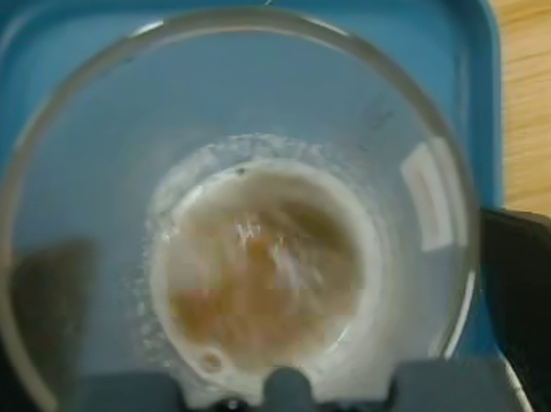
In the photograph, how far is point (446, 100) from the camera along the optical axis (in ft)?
0.515

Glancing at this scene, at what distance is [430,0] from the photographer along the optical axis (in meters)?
0.162

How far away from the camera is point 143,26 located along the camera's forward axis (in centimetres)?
17.3

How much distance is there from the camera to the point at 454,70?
0.158 metres

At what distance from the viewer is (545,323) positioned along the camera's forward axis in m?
0.086

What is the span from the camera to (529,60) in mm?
160

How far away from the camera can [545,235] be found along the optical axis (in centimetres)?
9.1

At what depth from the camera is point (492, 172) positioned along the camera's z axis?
148 millimetres

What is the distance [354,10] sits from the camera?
16.4 centimetres
